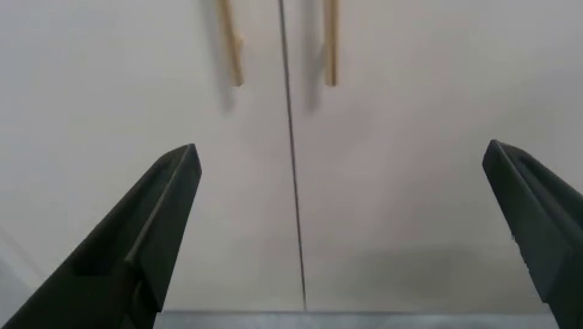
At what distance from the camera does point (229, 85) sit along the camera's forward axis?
1.084 ft

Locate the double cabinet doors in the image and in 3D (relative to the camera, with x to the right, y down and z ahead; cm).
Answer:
(436,168), at (14.9, 0.4, 39.2)

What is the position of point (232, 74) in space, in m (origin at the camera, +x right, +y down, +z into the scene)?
(-0.045, -0.069, 0.309)

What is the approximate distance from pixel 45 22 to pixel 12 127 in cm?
12.2

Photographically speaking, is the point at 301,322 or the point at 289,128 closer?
the point at 289,128

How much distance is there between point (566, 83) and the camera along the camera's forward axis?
0.319 m

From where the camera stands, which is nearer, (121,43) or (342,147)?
(121,43)

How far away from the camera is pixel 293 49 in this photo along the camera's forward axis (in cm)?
30.6

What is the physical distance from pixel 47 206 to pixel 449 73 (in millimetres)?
435

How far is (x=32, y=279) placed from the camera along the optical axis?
550mm

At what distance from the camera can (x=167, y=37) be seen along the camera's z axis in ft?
0.994

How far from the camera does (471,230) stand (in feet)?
1.525

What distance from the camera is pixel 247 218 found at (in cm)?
45.3

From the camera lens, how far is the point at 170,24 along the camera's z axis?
296 millimetres

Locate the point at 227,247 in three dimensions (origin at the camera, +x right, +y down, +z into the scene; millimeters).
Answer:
(-80, 104, 496)

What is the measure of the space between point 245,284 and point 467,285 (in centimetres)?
32.8

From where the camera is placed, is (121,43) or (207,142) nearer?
(121,43)

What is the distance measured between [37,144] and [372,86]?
0.313 metres
